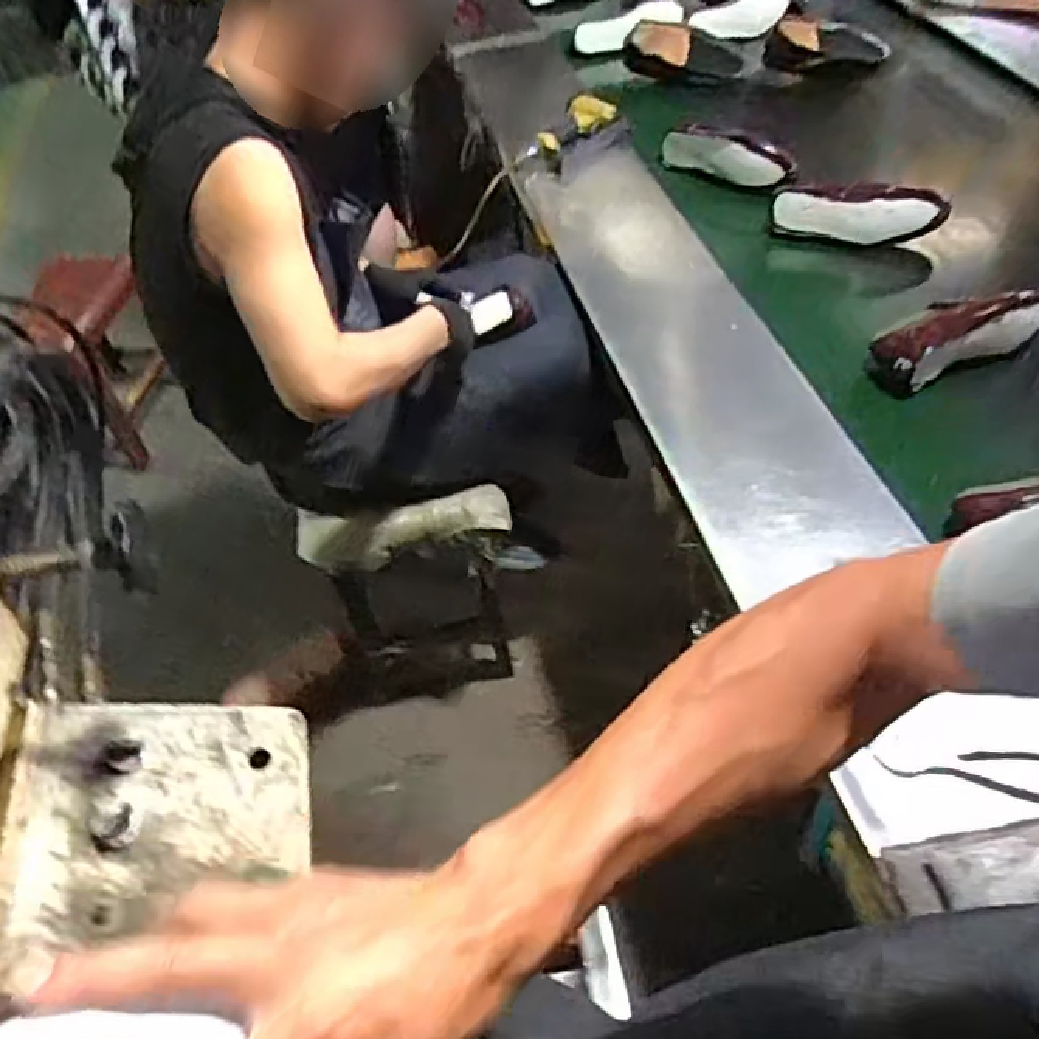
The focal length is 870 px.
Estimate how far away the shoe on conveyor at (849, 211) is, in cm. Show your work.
Edge pixels: (770, 214), (949, 214)
Actual span ≈ 28.2 cm
Apparent span = 949 − 770 = 179 px
Depth = focal length × actual span ÷ apparent span = 870 × 28.2 ÷ 179 = 137.1 cm
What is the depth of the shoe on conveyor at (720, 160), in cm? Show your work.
Edge pixels: (663, 138), (794, 173)
Actual span ≈ 23.7 cm
Apparent span = √((794 − 663)² + (173 − 138)²) = 136 px
Depth = focal length × actual span ÷ apparent span = 870 × 23.7 ÷ 136 = 151.6 cm
